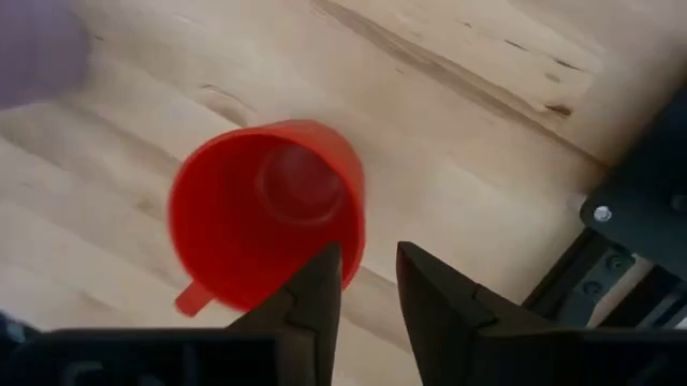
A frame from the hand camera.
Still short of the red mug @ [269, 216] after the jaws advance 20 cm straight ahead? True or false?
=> false
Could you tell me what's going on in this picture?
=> A gripper's dark fingers are beside a red cup with a small handle on a pale wooden surface, with a blurry purple object in one corner and dark hardware on the right.
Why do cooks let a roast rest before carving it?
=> Resting helps the meat hold on to its juices when it's cut.
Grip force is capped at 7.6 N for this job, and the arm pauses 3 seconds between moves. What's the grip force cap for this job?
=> 7.6 N
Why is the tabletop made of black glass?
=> It isn't; it's light-colored wood.
